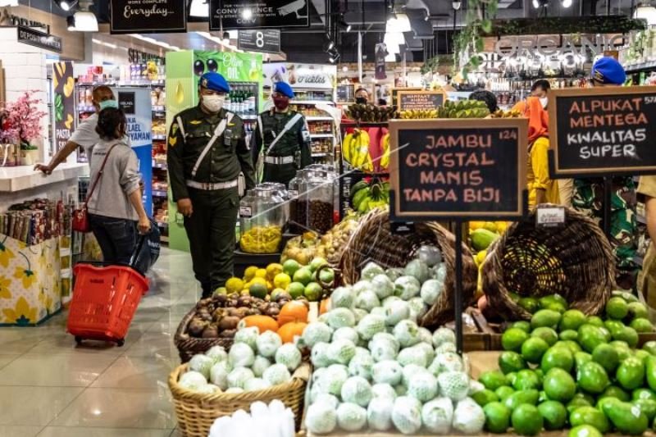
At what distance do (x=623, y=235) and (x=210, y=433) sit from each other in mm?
4608

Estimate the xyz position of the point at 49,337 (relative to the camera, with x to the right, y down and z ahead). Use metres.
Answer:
(-2.11, 0.90, 6.38)

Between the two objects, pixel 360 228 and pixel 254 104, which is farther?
pixel 254 104

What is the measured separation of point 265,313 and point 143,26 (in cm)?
620

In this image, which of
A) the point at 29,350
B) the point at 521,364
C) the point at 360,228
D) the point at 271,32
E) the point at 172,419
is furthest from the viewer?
the point at 271,32

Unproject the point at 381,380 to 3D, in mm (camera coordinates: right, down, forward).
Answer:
(165, 495, 2576)

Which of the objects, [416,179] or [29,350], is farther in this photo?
[29,350]

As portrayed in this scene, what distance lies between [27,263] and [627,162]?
480cm

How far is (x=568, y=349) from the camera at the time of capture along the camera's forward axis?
2.65 m

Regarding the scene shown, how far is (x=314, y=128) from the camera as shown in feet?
49.5

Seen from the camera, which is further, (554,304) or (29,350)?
(29,350)

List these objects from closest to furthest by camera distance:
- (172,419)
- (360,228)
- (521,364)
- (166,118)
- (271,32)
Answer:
(521,364)
(360,228)
(172,419)
(166,118)
(271,32)

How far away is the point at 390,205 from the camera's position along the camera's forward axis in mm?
2795

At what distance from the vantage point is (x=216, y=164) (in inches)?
255

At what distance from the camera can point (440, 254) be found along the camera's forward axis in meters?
3.36

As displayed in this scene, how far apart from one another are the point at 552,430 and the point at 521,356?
1.19 feet

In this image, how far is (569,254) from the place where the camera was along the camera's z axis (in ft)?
10.6

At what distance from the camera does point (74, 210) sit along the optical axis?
7234 millimetres

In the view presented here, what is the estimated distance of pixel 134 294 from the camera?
6.16 meters

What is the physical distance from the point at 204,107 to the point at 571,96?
12.5 ft

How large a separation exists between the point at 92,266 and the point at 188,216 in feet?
2.81

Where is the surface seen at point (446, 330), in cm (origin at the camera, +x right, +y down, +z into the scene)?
(42, 40, 297)

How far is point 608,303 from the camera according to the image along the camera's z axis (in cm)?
309
